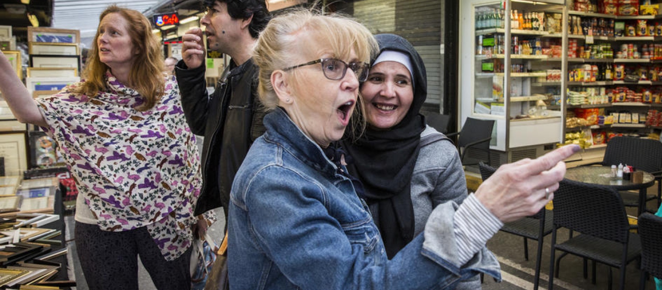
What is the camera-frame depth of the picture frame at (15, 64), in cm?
508.2
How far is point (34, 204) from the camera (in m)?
3.316
